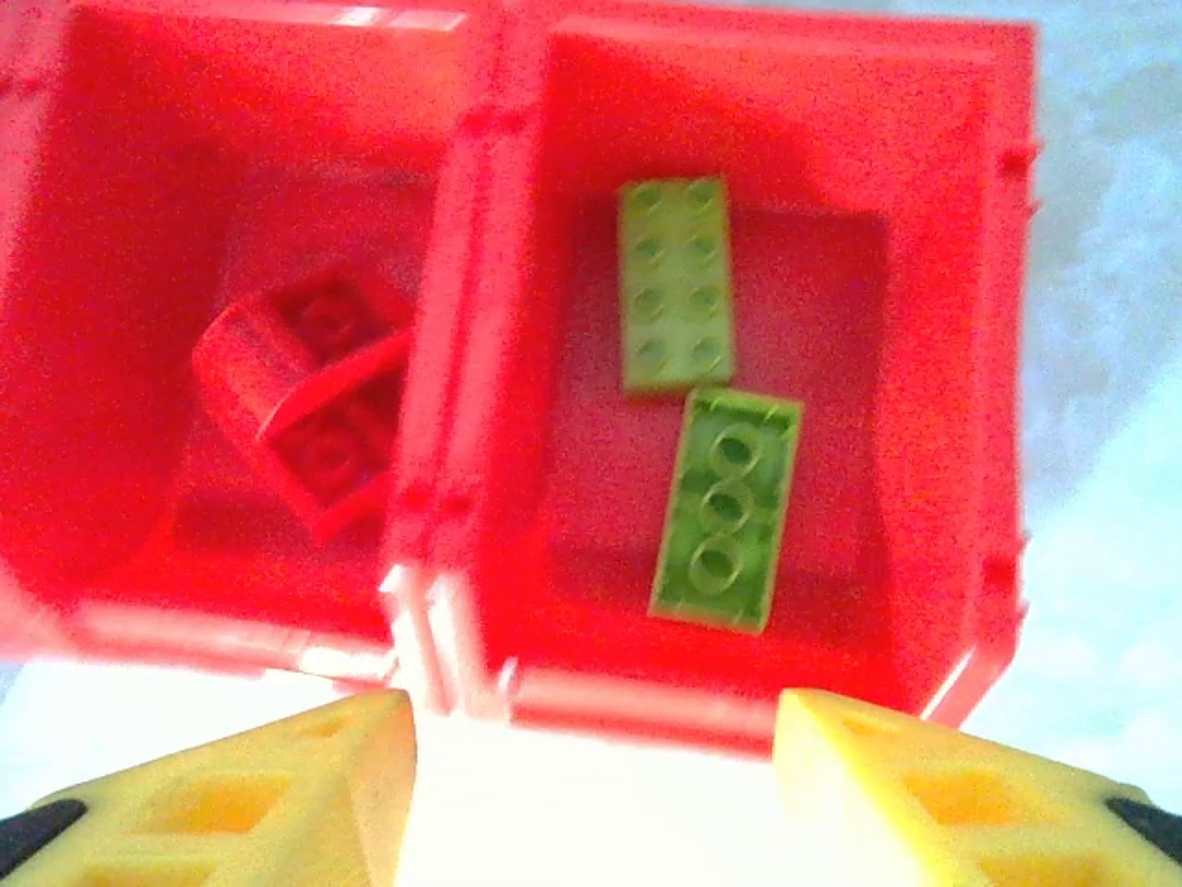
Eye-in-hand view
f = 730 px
10 millimeters wide hole, the green brick located at [735, 453] pass or not
(yes/no)
no

What is the length of the green brick located at [735, 453] at its widest or tallest, whichever is longer? Tell me briefly.
Best guess, 64 millimeters.

